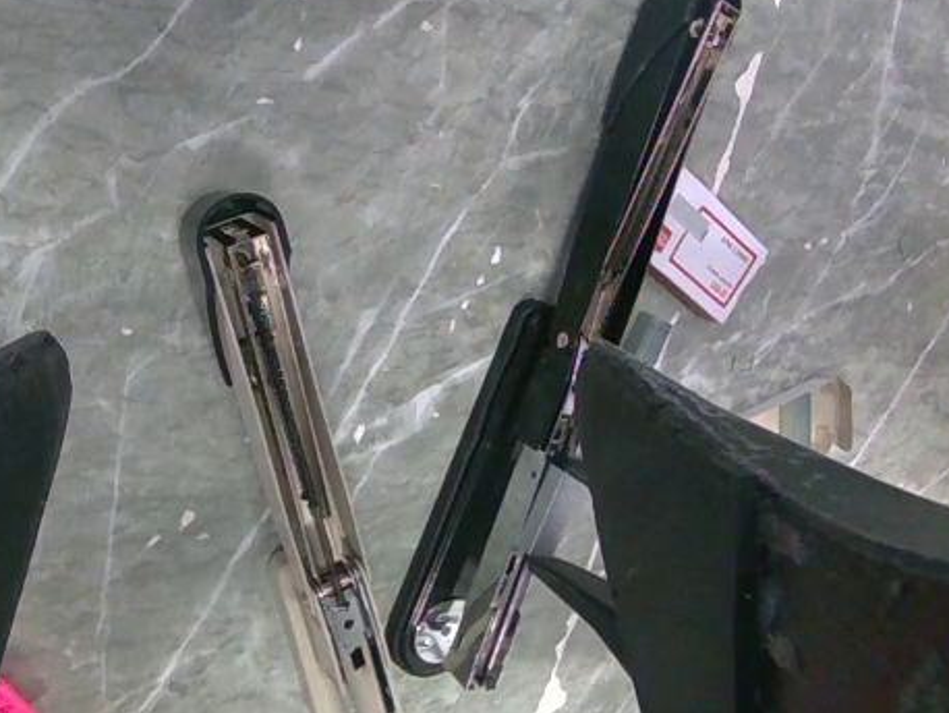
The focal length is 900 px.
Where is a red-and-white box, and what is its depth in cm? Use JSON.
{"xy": [707, 258], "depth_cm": 36.8}
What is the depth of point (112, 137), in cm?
26.6
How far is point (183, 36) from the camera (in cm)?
26.8
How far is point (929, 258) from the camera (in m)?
0.45
